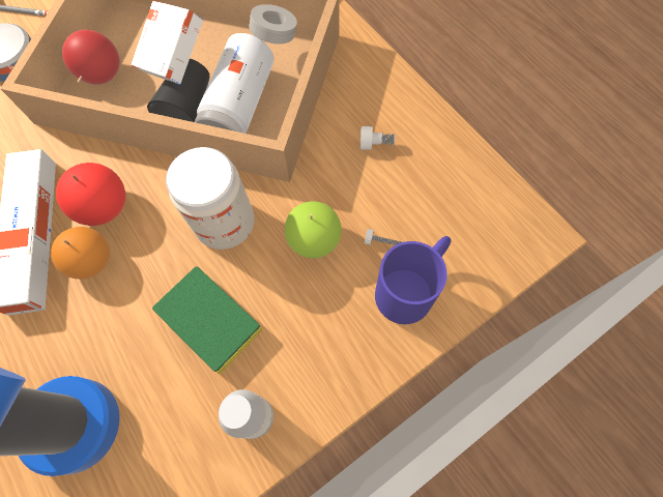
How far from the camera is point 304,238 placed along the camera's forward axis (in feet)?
1.87

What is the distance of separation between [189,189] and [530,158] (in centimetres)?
122.7

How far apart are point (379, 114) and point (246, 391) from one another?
16.47 inches

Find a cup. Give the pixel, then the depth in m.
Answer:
(181, 94), 0.641 m

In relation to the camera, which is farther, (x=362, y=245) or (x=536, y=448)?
(x=536, y=448)

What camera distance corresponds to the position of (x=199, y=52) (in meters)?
0.74

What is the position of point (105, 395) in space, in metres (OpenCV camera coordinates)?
(-0.246, 0.159, 0.540)

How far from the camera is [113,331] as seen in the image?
593 millimetres

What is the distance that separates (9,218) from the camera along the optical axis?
0.61 meters

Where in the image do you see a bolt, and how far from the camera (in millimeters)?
(374,138), 659 millimeters

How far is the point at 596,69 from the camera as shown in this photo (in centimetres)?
159.2

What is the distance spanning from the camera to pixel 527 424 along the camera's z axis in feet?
3.96

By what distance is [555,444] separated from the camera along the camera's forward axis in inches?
46.80

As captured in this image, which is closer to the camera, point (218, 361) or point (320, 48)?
point (218, 361)

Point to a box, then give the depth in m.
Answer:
(25, 231), 0.604 m

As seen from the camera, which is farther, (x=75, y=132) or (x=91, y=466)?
(x=75, y=132)

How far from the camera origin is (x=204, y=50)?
745mm

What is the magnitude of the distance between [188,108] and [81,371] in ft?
1.14

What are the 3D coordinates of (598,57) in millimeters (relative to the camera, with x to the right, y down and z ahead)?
(864, -619, 1610)

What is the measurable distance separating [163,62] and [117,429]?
1.442ft
